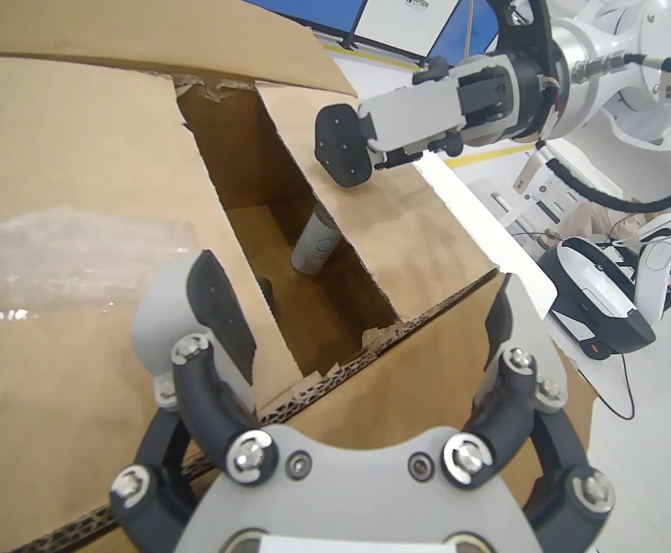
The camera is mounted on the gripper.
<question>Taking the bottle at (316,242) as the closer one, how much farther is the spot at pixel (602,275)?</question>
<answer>115.4 cm</answer>
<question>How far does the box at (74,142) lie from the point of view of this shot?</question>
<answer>13.5 cm</answer>
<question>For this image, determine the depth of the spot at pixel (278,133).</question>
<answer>22.5 cm</answer>
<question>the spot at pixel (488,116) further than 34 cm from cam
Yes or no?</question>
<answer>No</answer>
